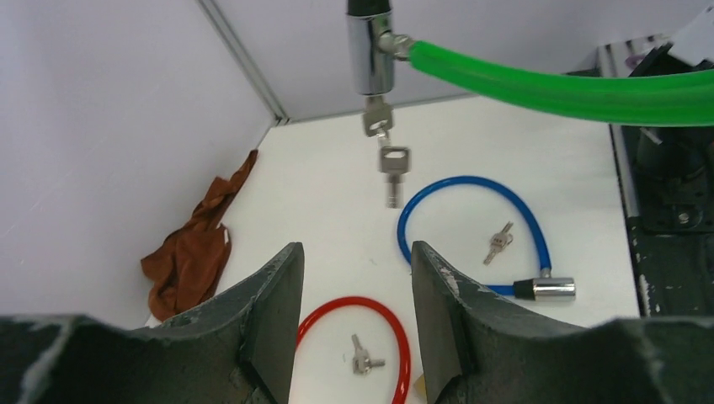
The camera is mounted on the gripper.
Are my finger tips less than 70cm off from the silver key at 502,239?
yep
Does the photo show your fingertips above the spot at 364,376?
yep
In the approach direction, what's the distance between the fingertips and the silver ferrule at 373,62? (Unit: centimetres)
approx. 8.2cm
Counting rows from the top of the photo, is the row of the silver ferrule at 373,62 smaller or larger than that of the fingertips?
smaller
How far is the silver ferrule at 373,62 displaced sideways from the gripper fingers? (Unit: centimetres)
right by 0.8cm
